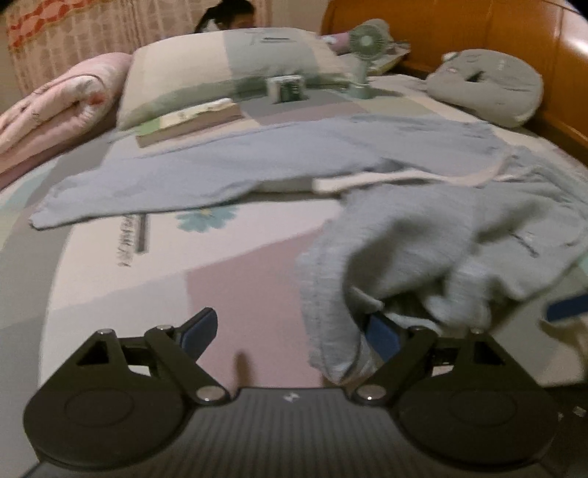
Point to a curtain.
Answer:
[92,40]

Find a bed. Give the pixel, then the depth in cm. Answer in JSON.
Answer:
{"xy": [228, 272], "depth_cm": 24.1}

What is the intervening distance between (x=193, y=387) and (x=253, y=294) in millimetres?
160

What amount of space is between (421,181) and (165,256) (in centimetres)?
26.2

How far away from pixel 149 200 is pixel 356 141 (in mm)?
313

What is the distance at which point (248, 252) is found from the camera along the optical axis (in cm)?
25.6

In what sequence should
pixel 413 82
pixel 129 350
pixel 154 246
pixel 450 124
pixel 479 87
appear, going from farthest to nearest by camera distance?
pixel 413 82 → pixel 479 87 → pixel 450 124 → pixel 154 246 → pixel 129 350

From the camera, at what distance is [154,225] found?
0.300 metres

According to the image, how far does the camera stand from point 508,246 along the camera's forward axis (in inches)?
8.58

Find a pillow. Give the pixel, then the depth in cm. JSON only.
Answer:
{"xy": [228, 70], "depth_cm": 60.6}

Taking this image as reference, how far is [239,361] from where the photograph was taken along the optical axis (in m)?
0.179

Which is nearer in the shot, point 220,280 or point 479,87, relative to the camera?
point 220,280

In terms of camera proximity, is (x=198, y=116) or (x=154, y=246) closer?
(x=154, y=246)

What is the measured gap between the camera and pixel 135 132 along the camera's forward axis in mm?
594

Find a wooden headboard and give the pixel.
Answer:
(459, 33)

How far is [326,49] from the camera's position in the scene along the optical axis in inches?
26.97

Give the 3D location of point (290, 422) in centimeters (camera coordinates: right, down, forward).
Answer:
(0.0, 3.6, 4.9)

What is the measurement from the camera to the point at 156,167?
0.407 m

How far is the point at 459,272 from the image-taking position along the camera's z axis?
0.131 metres

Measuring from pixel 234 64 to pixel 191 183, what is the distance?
47.8 centimetres

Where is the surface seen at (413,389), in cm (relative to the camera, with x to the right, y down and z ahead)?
(3.0, 3.5, 5.6)
